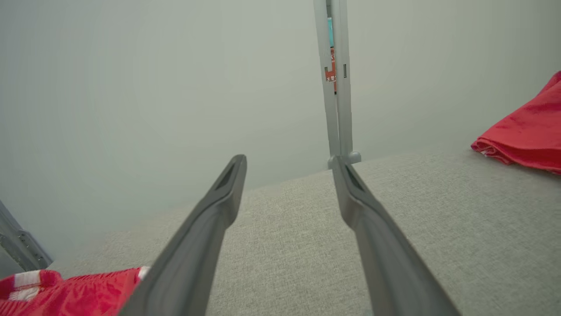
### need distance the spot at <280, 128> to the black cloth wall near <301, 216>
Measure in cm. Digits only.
black cloth wall not found

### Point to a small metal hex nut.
no small metal hex nut in this image

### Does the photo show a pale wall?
yes

